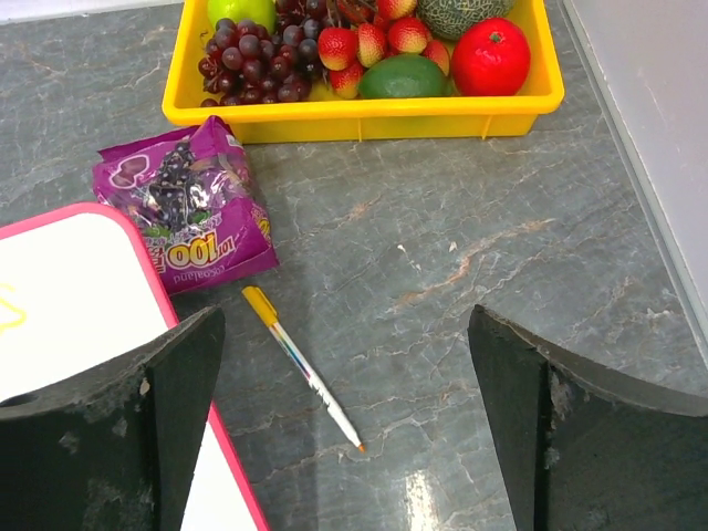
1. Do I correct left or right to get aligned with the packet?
left
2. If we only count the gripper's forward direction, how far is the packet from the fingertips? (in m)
0.206 m
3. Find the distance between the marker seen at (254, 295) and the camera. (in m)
0.387 m
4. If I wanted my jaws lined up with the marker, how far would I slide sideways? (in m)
left by 0.083 m
